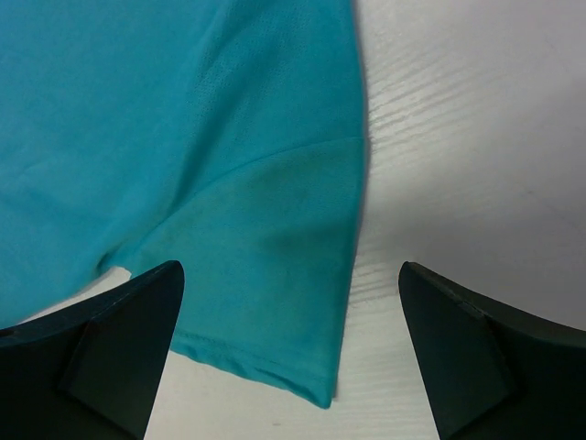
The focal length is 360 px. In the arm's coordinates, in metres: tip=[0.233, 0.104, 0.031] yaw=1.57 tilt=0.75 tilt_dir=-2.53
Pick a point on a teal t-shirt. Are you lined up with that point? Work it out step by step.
Teal t-shirt: pixel (188, 132)
Where the gripper would land, going straight down: (314, 243)
Error right in the image ≈ -0.071 m
Error up in the image ≈ 0.051 m
Image right, in the arm's axes = (cos(yaw), sin(yaw)) = (cos(1.57), sin(1.57)) = (0.001, 1.000)
Image up, in the arm's axes = (-sin(yaw), cos(yaw)) = (-1.000, 0.001)
Move = error right × image right + error up × image up = -0.071 × (0.001, 1.000) + 0.051 × (-1.000, 0.001) = (-0.051, -0.071) m
Goal = tip + move = (0.233, 0.104) + (-0.051, -0.071) = (0.182, 0.033) m
Distance to move = √((-0.051)² + (-0.071)²) = 0.087 m
Lined up (within 0.02 m)? 0.087 ≥ 0.02, so no
